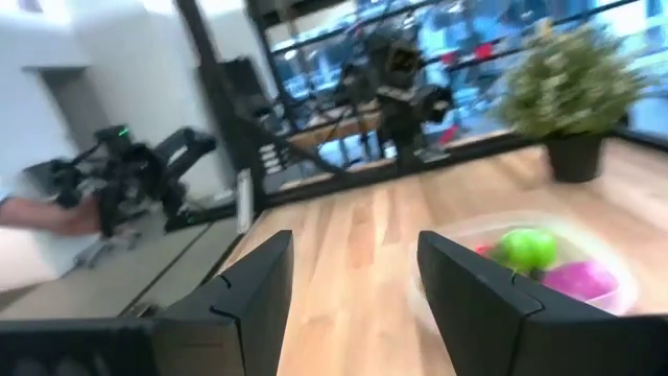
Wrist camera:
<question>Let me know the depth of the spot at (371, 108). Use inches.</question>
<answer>21.6</answer>
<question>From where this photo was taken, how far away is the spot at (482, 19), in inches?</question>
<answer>140.1</answer>
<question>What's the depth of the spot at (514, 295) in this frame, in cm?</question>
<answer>6.5</answer>
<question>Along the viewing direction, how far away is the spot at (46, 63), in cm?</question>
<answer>282.1</answer>
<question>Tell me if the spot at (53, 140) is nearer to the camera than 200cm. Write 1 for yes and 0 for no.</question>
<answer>0</answer>
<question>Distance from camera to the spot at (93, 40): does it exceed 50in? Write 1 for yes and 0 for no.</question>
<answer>1</answer>
